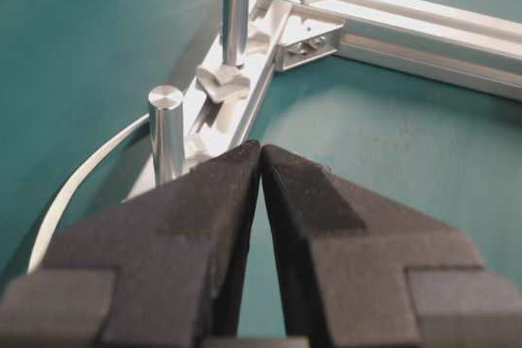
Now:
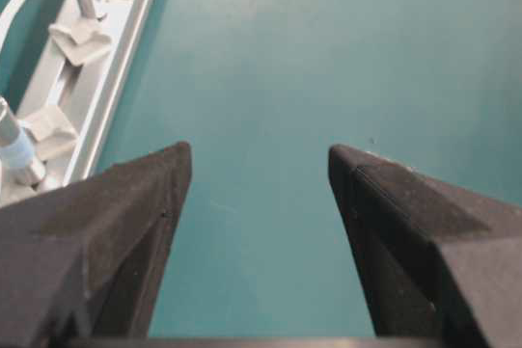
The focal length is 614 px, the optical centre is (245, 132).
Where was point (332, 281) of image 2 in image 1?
out of view
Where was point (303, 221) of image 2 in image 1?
out of view
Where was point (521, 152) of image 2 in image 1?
out of view
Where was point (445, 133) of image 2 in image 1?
out of view
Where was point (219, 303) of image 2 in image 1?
out of view
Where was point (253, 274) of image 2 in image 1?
out of view
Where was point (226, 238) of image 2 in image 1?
out of view
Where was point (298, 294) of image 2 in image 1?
out of view
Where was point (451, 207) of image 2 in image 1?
on the gripper
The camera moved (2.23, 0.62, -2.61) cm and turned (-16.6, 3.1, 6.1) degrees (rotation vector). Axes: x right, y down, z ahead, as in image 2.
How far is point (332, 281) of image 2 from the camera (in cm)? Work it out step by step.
In image 1: out of view, so can't triangulate
Estimated depth ≈ 26.1 cm
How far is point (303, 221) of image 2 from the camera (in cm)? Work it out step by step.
In image 1: out of view, so can't triangulate
Estimated depth ≈ 27.3 cm
